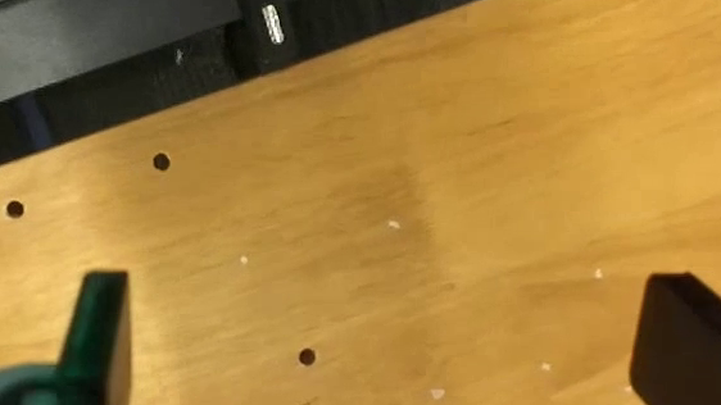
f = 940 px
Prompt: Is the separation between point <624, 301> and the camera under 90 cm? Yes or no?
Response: Yes.

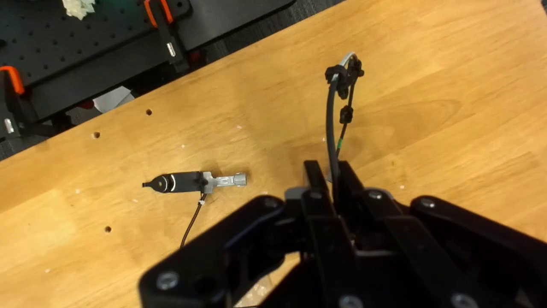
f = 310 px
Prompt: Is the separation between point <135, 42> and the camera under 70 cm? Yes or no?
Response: Yes.

